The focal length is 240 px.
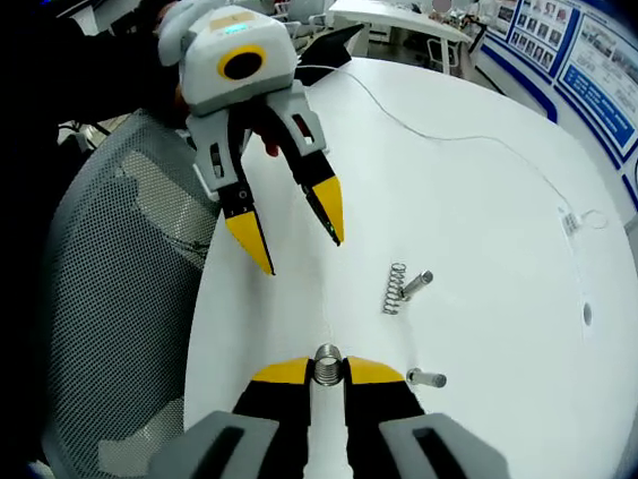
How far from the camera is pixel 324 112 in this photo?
376 millimetres

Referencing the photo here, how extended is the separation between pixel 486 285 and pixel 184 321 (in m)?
0.385

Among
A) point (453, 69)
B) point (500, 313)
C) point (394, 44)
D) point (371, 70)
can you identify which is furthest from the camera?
point (394, 44)

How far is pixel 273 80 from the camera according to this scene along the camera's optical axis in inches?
5.26

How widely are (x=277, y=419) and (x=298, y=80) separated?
0.198m

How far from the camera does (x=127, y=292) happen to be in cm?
19.3

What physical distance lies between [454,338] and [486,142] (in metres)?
0.382

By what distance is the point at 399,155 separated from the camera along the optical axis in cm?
32.3

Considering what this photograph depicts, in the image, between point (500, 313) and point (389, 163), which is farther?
point (389, 163)

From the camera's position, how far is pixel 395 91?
42.5 cm

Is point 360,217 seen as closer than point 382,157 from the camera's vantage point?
Yes

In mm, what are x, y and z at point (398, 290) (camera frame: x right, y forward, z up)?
(82, 232, -52)

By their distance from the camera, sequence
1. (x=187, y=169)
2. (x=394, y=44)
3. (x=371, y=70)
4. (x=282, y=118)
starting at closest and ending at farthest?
(x=282, y=118) → (x=187, y=169) → (x=371, y=70) → (x=394, y=44)

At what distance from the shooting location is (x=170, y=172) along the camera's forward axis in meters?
0.236

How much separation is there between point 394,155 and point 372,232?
0.139 m

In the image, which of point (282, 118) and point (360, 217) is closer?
point (282, 118)

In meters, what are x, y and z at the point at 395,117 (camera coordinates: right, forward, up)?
(0.134, 0.373, 0.220)

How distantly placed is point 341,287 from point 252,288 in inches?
3.57

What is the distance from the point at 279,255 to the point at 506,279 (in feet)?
0.922

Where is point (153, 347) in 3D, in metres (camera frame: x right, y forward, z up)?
(-0.198, 0.211, -0.125)

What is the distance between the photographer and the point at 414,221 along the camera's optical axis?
271 millimetres

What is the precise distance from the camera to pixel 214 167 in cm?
14.6

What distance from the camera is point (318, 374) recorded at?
107 mm
